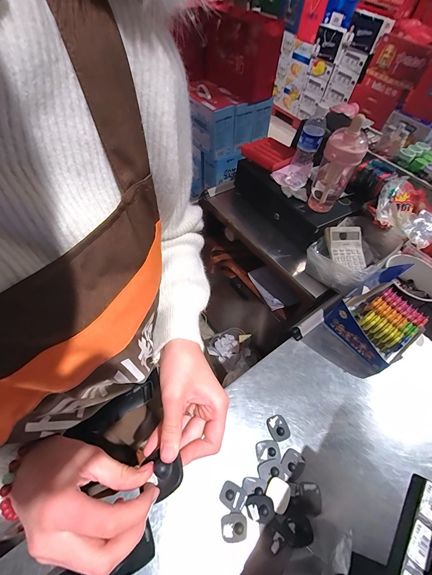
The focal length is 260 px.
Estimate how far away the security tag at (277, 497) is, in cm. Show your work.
Endpoints: (278, 477), (278, 514)
Physical size ≈ 6.5 cm
Size in the image = 514 − 477 = 37 px
Distance = focal length × physical size / size in the image = 260 × 6.5 / 37 = 45.7 cm
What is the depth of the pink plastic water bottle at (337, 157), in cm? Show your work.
Endpoints: (364, 117), (310, 208)
Physical size ≈ 29.1 cm
Size in the image = √((364 − 310)² + (208 − 117)²) = 106 px
Distance = focal length × physical size / size in the image = 260 × 29.1 / 106 = 71.4 cm
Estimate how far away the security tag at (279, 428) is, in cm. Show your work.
Endpoints: (273, 415), (283, 441)
Physical size ≈ 5.7 cm
Size in the image = √((283 − 273)² + (441 − 415)²) = 28 px
Distance = focal length × physical size / size in the image = 260 × 5.7 / 28 = 52.9 cm
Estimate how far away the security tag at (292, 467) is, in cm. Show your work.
Endpoints: (292, 448), (292, 482)
Physical size ≈ 6.4 cm
Size in the image = 482 − 448 = 34 px
Distance = focal length × physical size / size in the image = 260 × 6.4 / 34 = 48.9 cm
